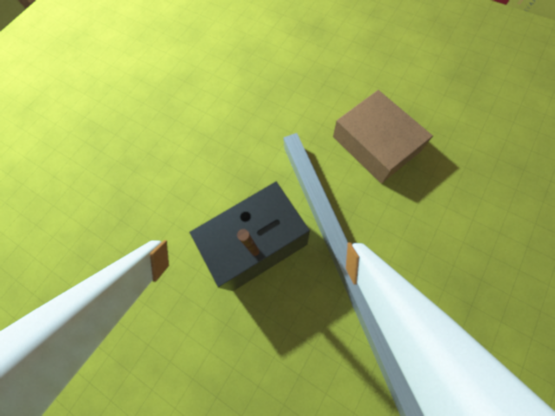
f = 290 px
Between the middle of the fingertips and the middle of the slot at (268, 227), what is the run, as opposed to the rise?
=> 38 millimeters
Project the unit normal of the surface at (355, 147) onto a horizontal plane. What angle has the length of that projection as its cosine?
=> 0°
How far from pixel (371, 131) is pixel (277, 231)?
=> 148 millimeters
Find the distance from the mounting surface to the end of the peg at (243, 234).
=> 56 millimeters
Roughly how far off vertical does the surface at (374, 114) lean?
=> 90°
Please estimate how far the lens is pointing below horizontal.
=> 71°
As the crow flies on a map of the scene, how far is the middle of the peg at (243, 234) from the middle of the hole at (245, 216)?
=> 31 millimeters
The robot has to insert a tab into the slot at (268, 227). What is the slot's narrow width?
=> 5 millimeters
